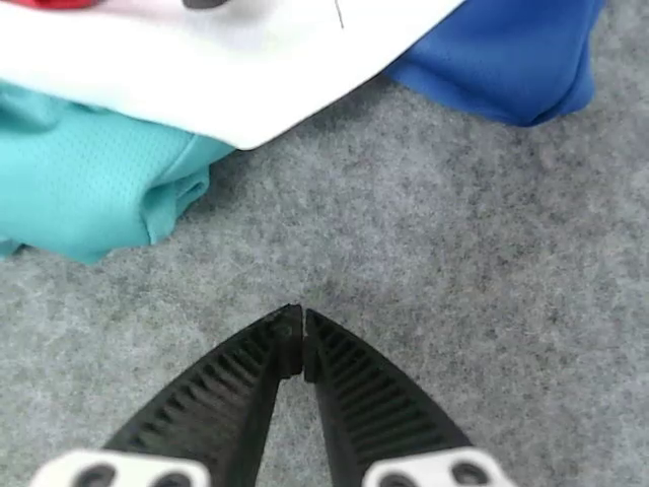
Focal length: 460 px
Please tell me whether the teal shirt seen at (92, 194) or the surface at (209, 349) is farther from the camera.
1: the surface at (209, 349)
2: the teal shirt seen at (92, 194)
1
camera to the surface at (434, 431) distance pls
1: 14 centimeters
2: 8 centimeters
2
Tell me the distance from the viewpoint to the surface at (211, 275).
1: 8 centimeters
2: 14 centimeters
2
